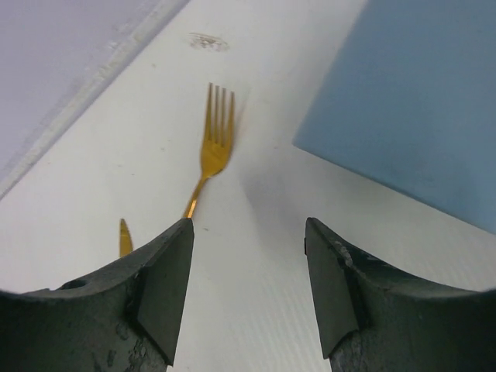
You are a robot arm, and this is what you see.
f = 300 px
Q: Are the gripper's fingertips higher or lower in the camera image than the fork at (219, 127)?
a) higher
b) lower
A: b)
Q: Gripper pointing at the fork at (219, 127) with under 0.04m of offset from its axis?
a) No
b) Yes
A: b)
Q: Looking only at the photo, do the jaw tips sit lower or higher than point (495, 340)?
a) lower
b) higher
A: b)
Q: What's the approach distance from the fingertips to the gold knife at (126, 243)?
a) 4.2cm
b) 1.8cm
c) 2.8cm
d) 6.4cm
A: a)
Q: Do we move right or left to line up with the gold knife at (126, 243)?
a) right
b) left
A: b)
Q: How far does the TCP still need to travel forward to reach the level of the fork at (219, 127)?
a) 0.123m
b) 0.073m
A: b)
